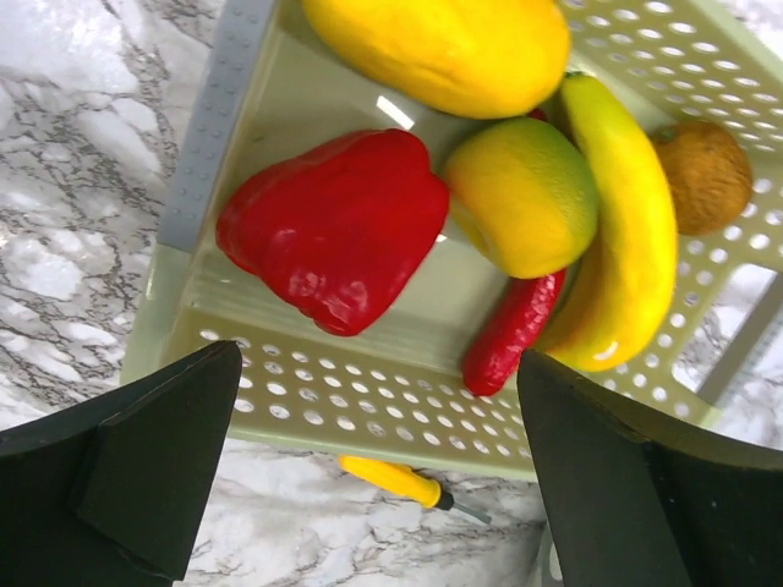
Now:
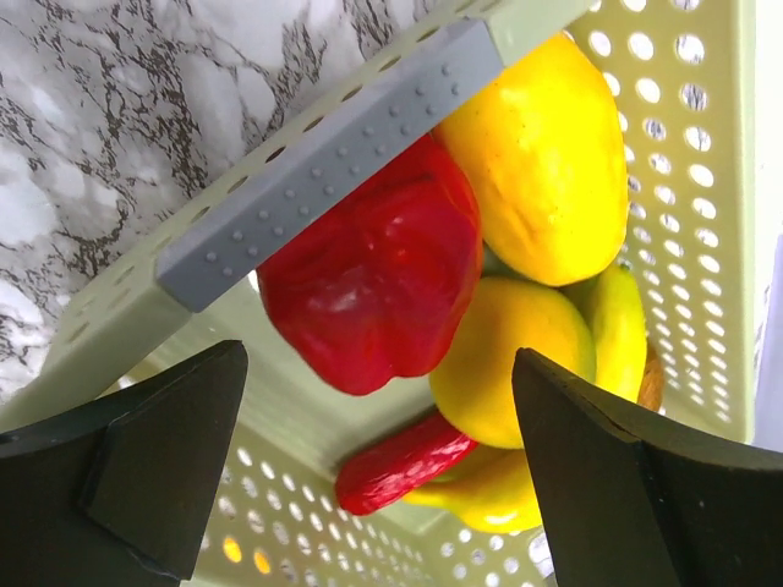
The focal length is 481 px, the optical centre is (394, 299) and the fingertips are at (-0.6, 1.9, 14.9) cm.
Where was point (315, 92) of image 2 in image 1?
[174, 85]
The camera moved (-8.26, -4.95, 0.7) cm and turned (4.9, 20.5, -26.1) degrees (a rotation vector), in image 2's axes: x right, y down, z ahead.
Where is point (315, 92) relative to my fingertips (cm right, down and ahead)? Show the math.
Same point in image 1: (174, 85)
Lens distortion: small
With the camera's turn undone = (174, 85) rotated by (-4.9, -20.5, 26.1) degrees = (84, -37)
Disparity in x = 84 - 315 = -231 px
Pixels from centre = 84 - 394 = -310 px
Depth = (focal length * move right - pixels from centre * move ahead) / disparity = (481 * (-8.26) - (-310) * 0.7) / (-231) = (-3973.06 - (-217)) / (-231) = -3756.06 / (-231) = 16.3 cm
Right of the camera = (x - centre x) * depth / focal length = (315 - 394) * 16.3 / 481 = -2.7 cm
Down from the camera = (y - centre y) * depth / focal length = (92 - 299) * 16.3 / 481 = -7.0 cm
From the fingertips = (right, down, depth) - fingertips = (-2.7, -7.0, 16.3) - (-0.6, 1.9, 14.9) = (-2.1, -8.9, 1.4) cm
Is that point where the fingertips would close? no
